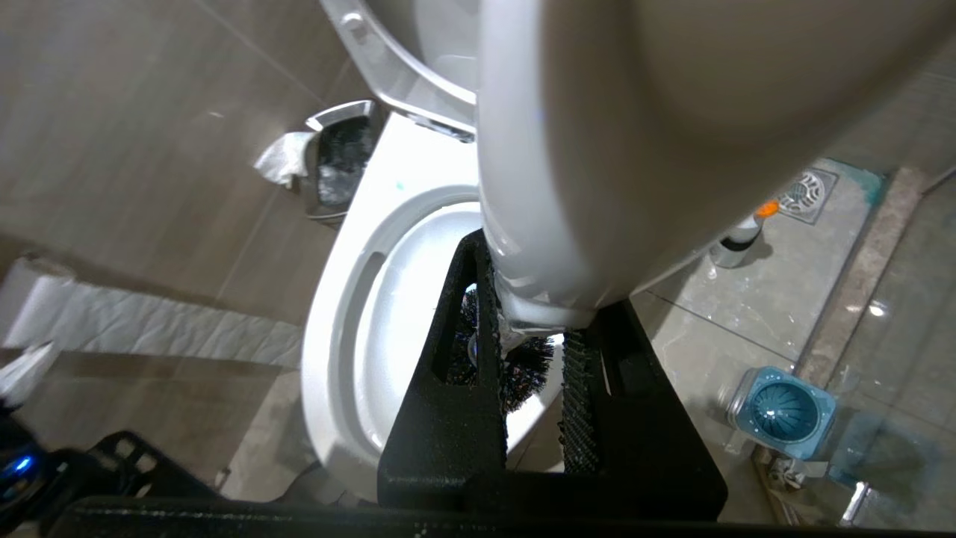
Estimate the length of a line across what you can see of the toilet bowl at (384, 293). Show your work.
Actual span ~ 45.8 cm
Edge pixels: (320, 460), (445, 135)
Span in the image = sqrt((445 - 320)**2 + (460 - 135)**2) = 348 px
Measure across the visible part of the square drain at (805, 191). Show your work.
Actual span ~ 9.7 cm
Edge pixels: (793, 216), (818, 168)
Span in the image = sqrt((818 - 793)**2 + (216 - 168)**2) = 54 px
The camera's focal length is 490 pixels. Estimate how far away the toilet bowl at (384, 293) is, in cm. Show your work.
Distance = focal length * actual span / span in the image = 490 * 45.8 / 348 = 64.5 cm
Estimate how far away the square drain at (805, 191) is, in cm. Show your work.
Distance = focal length * actual span / span in the image = 490 * 9.7 / 54 = 88.0 cm
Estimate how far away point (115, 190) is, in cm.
71.9
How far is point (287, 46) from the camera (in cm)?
84.0
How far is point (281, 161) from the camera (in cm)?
90.4
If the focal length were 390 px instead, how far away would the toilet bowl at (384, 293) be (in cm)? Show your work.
Distance = focal length * actual span / span in the image = 390 * 45.8 / 348 = 51.3 cm
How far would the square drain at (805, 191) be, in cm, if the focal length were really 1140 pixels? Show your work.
Distance = focal length * actual span / span in the image = 1140 * 9.7 / 54 = 204.8 cm
